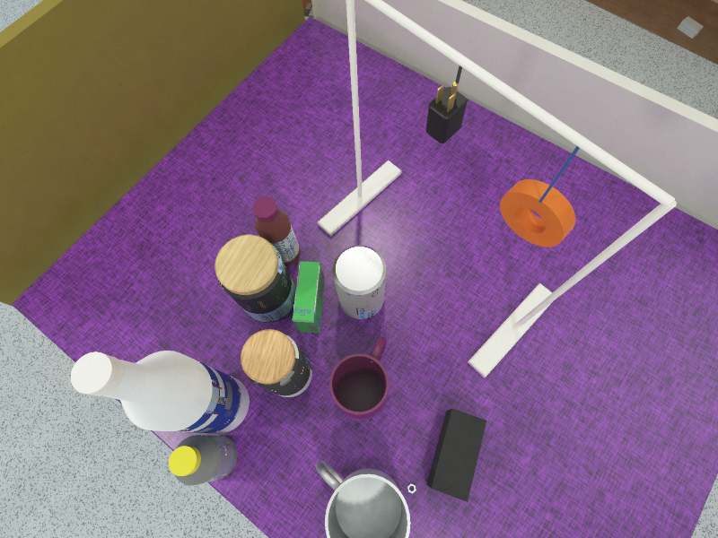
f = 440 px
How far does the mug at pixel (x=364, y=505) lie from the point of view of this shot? 55.3 cm
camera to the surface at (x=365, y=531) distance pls 54.2 cm
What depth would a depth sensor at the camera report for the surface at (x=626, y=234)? 33.9 cm
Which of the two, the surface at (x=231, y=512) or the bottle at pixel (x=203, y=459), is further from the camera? the surface at (x=231, y=512)
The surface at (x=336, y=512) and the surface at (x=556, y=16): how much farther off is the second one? 131.7 cm
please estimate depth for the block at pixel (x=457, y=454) 52.9 cm
